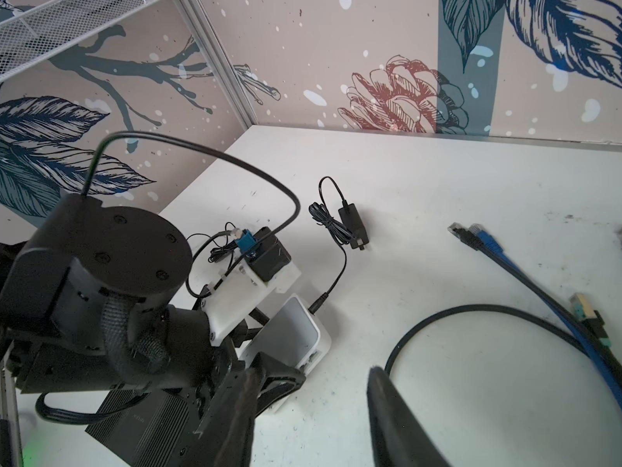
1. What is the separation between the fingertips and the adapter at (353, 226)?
268 millimeters
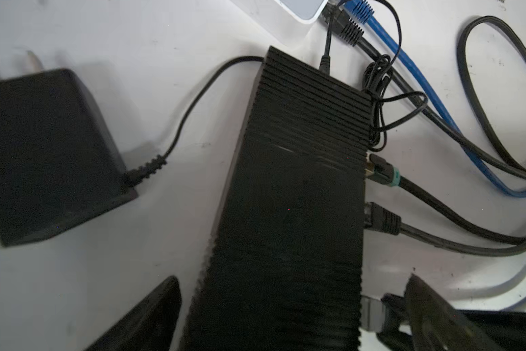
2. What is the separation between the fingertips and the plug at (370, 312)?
44 millimeters
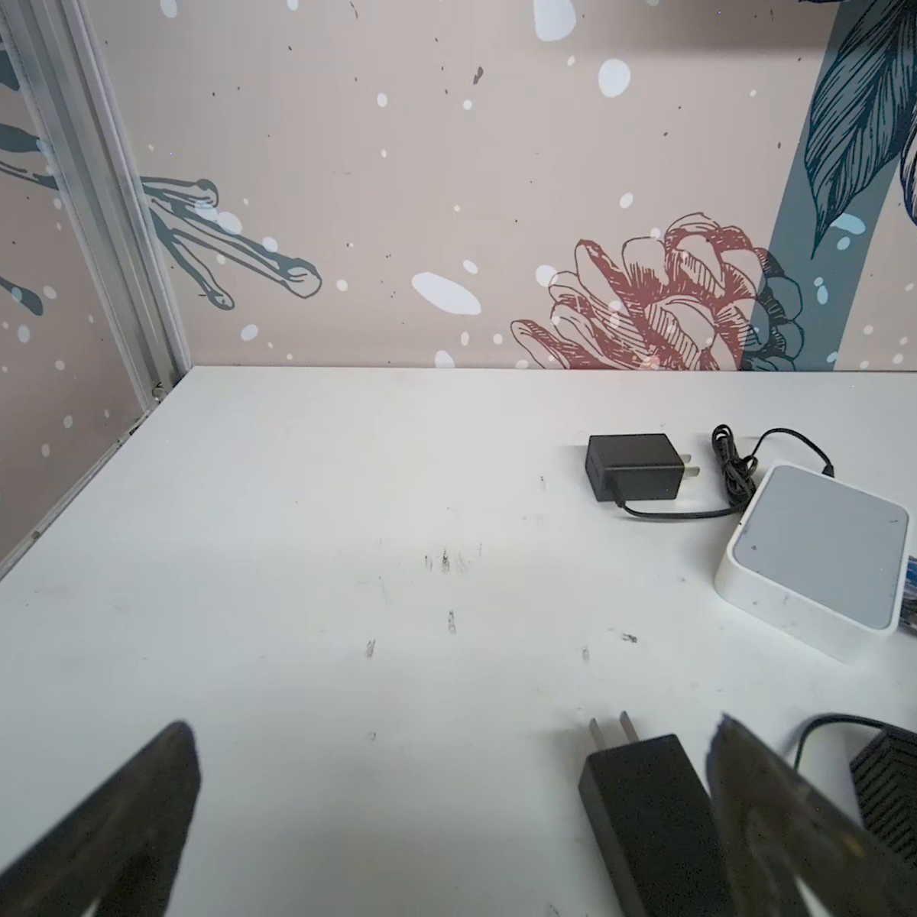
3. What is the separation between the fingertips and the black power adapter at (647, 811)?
111 millimeters
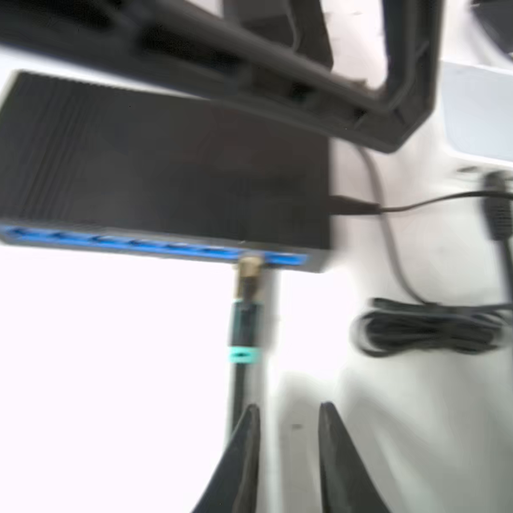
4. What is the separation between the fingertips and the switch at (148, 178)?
99 millimeters
